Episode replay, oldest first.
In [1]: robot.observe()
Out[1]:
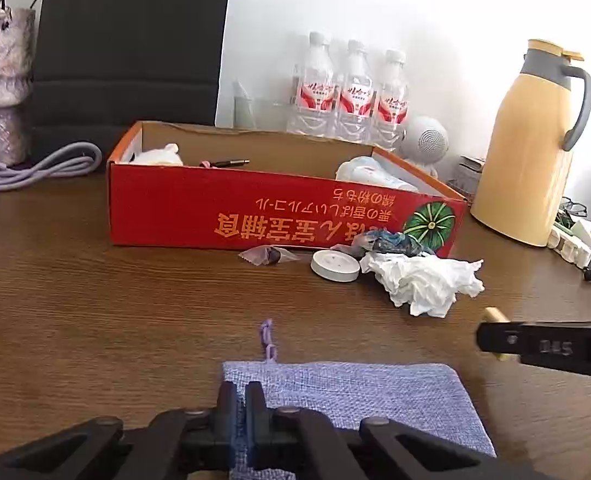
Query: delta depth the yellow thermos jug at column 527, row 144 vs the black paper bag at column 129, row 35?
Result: 6.9 cm
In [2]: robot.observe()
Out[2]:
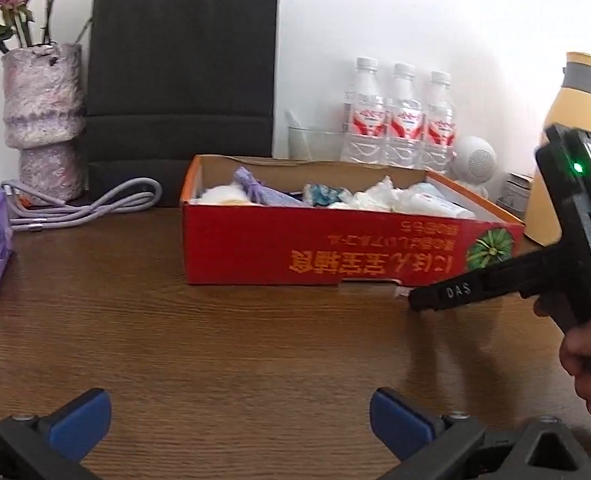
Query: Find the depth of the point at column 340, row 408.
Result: 21.5 cm
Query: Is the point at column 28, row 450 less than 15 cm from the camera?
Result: Yes
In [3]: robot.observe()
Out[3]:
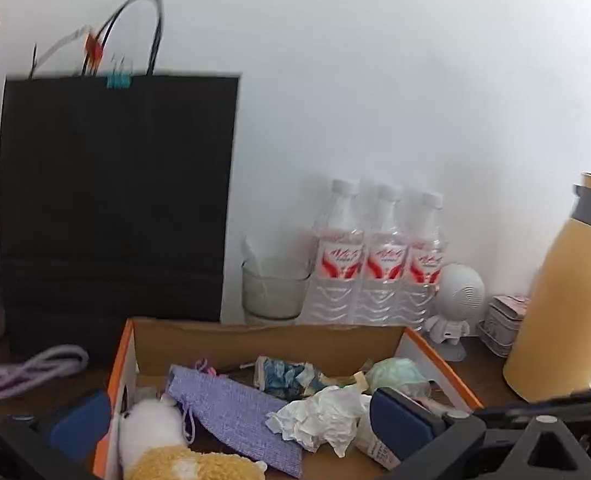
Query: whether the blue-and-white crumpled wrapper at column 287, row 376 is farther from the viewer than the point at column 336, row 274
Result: No
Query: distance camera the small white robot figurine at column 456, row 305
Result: 54.2 cm
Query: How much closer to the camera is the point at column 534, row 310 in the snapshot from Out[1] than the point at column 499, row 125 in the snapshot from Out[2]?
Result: 32.0 cm
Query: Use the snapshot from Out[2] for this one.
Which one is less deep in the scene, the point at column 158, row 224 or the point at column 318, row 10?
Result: The point at column 158, row 224
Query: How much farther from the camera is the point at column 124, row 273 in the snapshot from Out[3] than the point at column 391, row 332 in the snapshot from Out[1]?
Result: 12.4 cm
